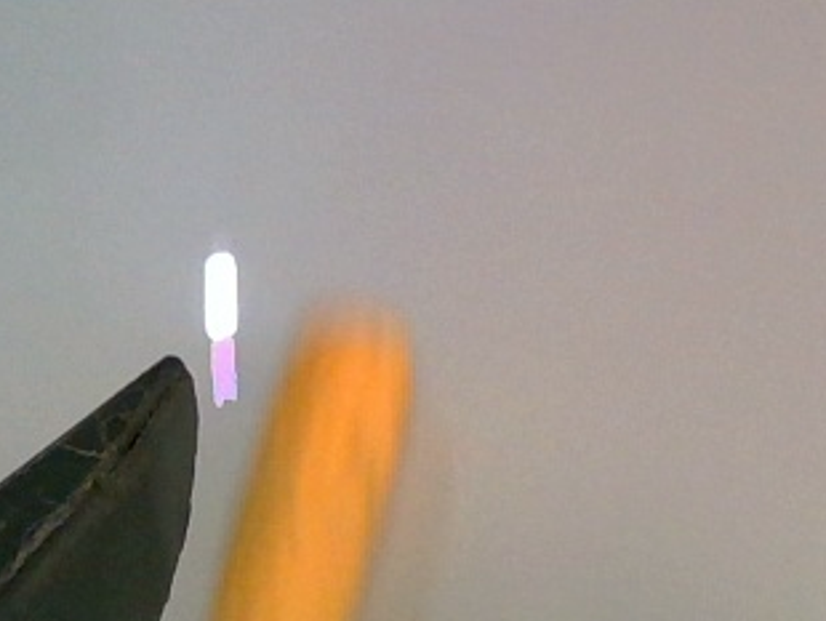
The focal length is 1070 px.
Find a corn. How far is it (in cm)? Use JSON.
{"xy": [307, 537], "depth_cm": 34.2}
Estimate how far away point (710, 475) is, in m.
0.41
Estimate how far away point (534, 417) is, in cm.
42.3
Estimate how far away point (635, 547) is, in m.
0.39
